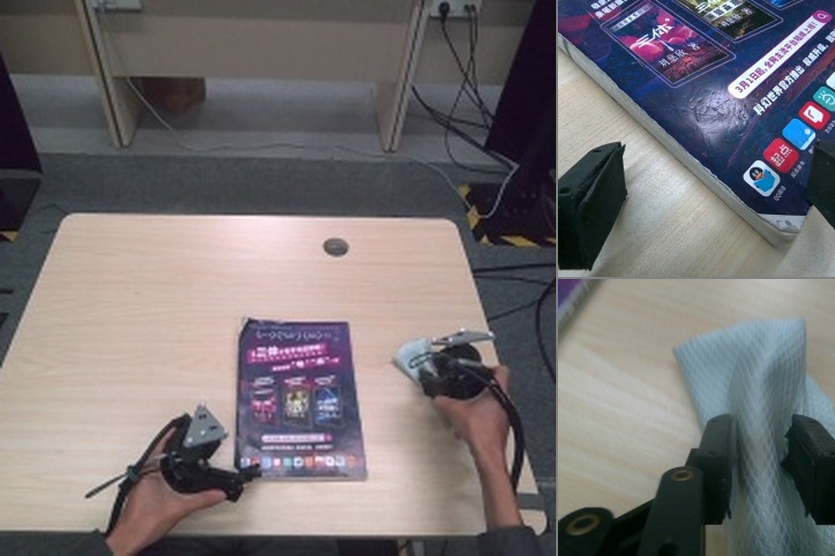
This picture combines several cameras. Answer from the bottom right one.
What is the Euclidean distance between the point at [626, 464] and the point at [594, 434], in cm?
2.2

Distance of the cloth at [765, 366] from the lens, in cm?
8.4

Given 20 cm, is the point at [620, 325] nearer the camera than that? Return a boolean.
true

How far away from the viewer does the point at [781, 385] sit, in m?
0.087

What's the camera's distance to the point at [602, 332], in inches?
5.9

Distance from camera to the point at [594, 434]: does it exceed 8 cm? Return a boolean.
true

